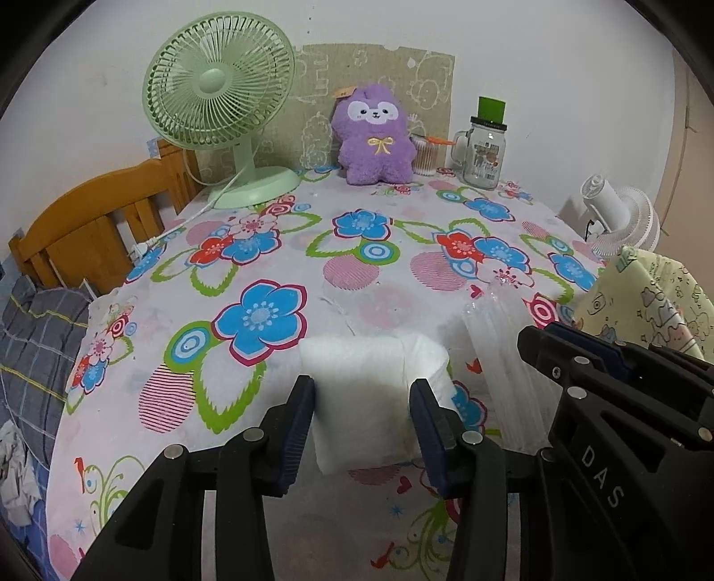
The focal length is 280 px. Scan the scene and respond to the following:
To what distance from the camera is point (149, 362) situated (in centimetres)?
18.4

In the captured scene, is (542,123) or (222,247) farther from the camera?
(542,123)

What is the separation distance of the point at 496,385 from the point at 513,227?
0.304 metres

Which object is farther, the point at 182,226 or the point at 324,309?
the point at 182,226

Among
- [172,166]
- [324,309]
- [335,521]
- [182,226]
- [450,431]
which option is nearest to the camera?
[450,431]

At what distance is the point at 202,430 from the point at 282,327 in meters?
0.102

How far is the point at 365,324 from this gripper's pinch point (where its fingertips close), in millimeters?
91

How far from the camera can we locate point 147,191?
0.444m

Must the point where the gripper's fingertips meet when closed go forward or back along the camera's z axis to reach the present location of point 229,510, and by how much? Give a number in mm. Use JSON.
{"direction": "back", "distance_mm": 85}

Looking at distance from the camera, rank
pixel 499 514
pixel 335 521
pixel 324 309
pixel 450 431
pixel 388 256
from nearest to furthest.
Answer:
pixel 499 514
pixel 450 431
pixel 335 521
pixel 324 309
pixel 388 256

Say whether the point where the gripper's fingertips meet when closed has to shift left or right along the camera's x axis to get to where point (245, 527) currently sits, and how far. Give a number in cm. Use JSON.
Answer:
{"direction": "left", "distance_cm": 2.4}

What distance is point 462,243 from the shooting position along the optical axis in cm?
30.8

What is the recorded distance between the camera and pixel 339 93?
1.321ft

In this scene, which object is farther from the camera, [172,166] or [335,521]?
[172,166]

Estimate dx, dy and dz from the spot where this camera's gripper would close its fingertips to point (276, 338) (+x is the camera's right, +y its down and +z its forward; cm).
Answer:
(-6.5, -1.4, 7.6)

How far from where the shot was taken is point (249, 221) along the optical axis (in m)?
0.354

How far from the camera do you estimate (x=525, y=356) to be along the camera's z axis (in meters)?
0.119

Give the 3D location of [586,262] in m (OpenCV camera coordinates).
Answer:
(0.336, -0.075, 0.300)

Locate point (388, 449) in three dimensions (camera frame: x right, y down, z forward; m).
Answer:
(0.014, 0.065, 0.120)

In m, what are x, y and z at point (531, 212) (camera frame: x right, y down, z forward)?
(0.311, -0.181, 0.403)

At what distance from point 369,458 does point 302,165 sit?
22.91 inches

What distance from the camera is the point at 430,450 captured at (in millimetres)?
79

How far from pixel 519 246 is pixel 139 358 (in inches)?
17.54

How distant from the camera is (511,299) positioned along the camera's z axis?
0.540 feet

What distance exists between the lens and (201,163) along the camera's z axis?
477mm

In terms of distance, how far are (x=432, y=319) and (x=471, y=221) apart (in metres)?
0.211

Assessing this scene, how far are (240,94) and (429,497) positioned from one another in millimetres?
446
